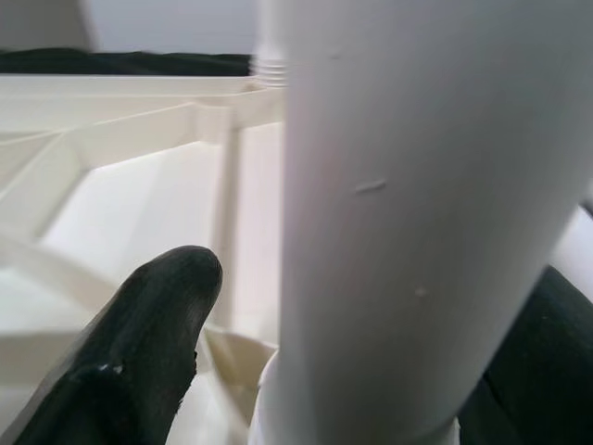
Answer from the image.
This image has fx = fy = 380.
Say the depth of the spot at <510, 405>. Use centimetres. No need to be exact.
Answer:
6 centimeters
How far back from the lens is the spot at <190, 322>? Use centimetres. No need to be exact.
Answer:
8 centimeters
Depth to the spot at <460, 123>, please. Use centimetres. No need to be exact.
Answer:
5 centimeters
